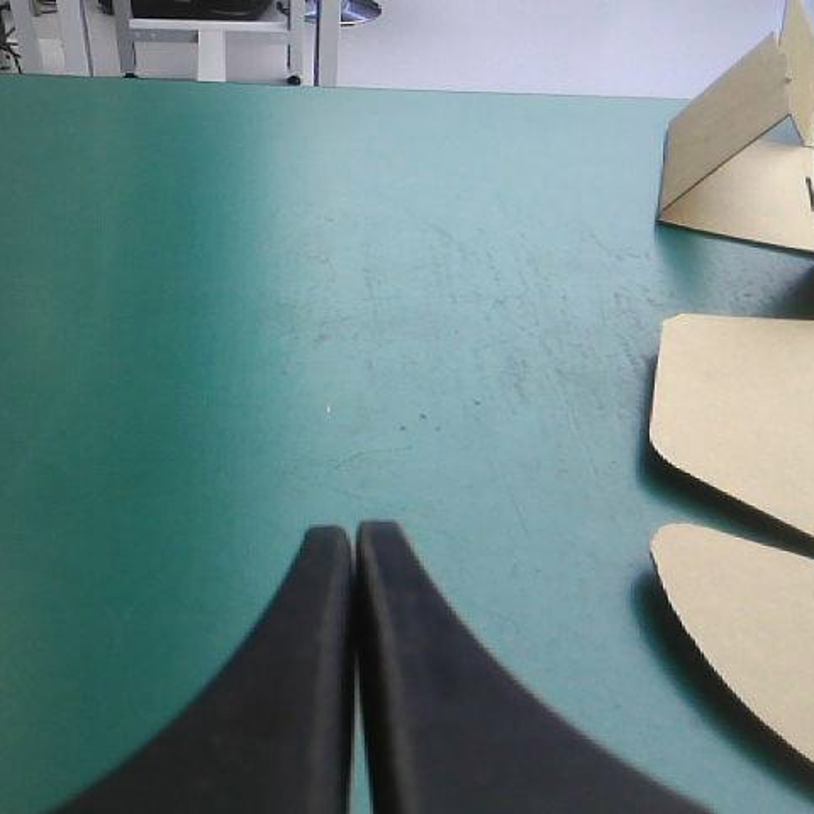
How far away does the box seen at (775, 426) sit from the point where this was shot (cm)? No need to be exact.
It's roughly 42 centimeters from the lens.
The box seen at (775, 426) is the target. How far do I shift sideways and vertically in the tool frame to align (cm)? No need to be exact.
It's 21 centimeters to the right and 11 centimeters down in the gripper's frame.
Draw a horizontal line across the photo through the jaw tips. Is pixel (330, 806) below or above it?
In the photo, pixel (330, 806) is below the jaw tips.
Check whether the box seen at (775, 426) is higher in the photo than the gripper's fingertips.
Yes.
